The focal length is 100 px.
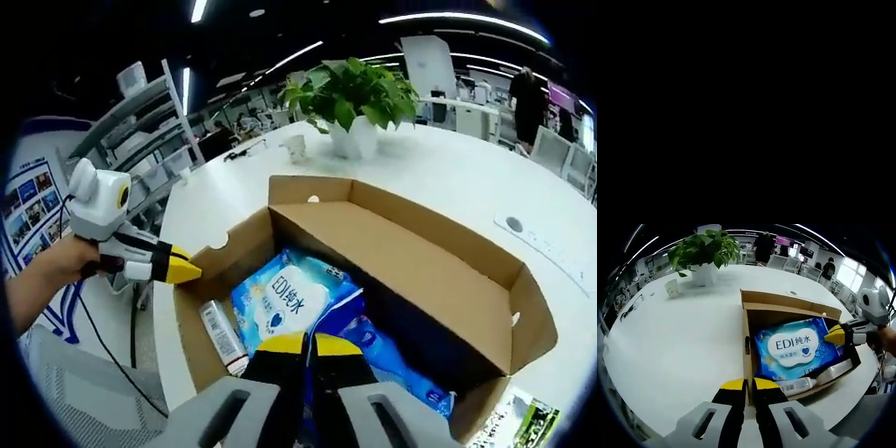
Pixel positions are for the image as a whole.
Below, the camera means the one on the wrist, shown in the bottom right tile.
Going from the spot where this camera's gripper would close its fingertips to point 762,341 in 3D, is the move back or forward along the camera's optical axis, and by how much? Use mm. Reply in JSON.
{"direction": "forward", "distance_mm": 62}

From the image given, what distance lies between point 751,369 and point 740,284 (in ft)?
1.470

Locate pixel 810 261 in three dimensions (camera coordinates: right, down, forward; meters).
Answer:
(2.563, -3.097, 2.734)

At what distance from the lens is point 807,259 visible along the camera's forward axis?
2.433m

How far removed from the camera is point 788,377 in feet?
0.517

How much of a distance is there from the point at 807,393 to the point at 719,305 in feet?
1.156

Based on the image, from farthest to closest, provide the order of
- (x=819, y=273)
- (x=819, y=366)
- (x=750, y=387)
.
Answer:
(x=819, y=273)
(x=819, y=366)
(x=750, y=387)

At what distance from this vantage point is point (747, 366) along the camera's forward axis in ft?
0.388

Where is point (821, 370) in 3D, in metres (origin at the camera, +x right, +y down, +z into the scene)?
(0.150, 0.074, 0.159)

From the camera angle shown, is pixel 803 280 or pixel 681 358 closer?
pixel 681 358

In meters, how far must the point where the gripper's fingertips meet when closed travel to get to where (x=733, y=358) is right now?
0.093

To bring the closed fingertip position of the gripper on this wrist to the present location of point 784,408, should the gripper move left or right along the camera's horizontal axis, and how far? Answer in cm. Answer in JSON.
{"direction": "right", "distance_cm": 2.7}

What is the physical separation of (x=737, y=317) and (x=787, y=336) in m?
0.166

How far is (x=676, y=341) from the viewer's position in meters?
0.219

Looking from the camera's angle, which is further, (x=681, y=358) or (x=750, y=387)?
(x=681, y=358)

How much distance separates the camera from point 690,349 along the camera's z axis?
0.210 metres

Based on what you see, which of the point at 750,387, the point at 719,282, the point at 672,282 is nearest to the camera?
the point at 750,387

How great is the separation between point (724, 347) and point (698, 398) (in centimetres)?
13.3

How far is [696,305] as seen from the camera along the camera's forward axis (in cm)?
32.2

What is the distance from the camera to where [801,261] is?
2.517 metres

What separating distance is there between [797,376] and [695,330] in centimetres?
27.1

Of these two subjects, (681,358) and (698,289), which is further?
(698,289)

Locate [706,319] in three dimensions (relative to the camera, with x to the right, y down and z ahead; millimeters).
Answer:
(-131, -45, 277)

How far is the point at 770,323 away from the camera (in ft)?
0.664

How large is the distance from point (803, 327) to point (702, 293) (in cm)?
41.5

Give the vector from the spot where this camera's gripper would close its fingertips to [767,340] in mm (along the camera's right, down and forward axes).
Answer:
(36, -40, 61)

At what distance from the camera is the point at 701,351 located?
21.3 centimetres
